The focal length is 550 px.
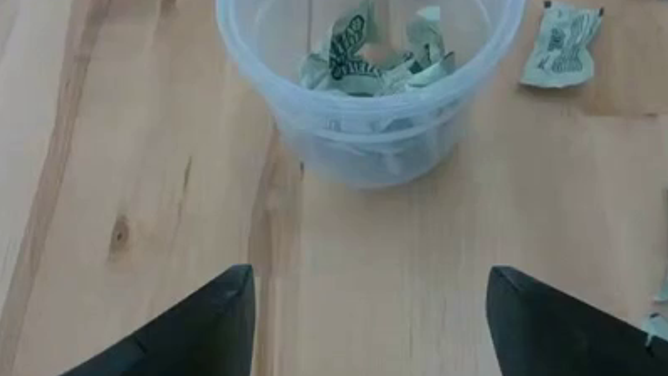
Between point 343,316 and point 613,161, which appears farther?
point 613,161

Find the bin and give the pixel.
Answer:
(368, 24)

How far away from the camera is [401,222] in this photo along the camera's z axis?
239 millimetres

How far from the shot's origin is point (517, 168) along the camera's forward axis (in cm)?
24.6

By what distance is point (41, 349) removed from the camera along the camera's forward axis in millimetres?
224

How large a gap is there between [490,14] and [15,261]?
22.8 cm

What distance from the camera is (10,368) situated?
8.70 inches

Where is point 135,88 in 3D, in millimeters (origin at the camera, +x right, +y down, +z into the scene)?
(-105, -53, 285)

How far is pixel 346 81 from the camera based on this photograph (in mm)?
254

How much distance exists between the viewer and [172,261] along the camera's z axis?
238mm

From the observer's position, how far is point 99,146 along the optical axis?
0.269 meters

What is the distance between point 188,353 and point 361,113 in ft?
0.363

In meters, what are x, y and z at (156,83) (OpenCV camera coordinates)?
(-0.093, -0.055, 0.285)

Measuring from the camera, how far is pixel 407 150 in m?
0.210

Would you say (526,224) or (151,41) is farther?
(151,41)

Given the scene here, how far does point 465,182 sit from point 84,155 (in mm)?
185

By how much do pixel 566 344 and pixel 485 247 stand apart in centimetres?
15.6
